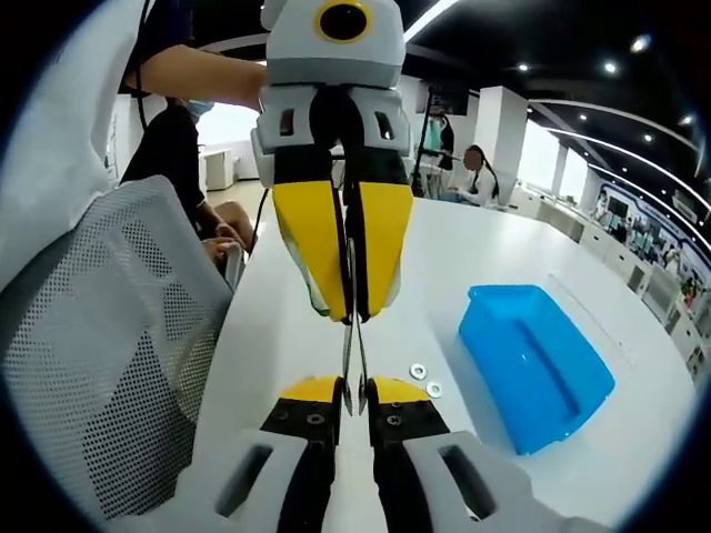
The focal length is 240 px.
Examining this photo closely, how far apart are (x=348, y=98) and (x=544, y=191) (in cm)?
582.9

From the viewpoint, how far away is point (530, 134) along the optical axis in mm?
3249

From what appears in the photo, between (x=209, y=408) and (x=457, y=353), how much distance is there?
8.69 inches

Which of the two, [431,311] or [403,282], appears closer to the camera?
[431,311]

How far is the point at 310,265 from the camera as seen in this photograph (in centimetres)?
7.1

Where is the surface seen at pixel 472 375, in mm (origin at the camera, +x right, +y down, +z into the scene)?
(105, 95, 180)

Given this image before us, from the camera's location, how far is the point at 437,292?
287 mm

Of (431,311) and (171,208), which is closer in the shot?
(171,208)

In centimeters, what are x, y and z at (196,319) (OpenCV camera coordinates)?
(-16.1, 4.7, 19.1)

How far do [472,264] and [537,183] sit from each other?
538.5 centimetres

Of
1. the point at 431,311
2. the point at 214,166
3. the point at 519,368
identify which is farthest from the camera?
the point at 214,166

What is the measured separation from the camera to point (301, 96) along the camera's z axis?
0.095m

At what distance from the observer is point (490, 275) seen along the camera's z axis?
341mm

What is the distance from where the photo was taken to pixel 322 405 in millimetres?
78

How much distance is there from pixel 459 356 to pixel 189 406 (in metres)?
0.252

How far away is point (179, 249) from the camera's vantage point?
180 mm

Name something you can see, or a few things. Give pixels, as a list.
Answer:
- slim metal tweezers (361, 355)

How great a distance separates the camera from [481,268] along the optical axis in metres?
0.358
